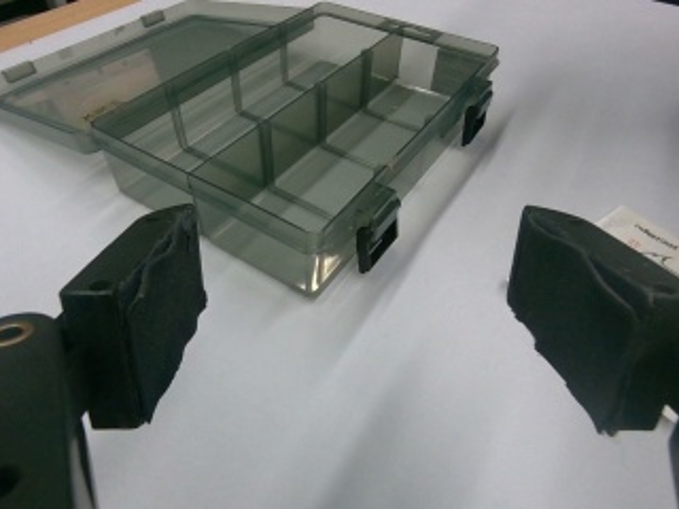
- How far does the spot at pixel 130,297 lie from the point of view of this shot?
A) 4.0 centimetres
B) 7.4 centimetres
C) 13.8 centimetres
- B
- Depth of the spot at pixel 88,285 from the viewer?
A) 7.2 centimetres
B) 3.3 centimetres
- A
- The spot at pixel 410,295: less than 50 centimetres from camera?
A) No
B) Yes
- B
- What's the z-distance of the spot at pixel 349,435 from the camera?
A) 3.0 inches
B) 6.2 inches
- B
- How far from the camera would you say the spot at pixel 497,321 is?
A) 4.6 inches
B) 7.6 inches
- B
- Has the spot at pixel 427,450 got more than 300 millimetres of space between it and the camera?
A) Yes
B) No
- B
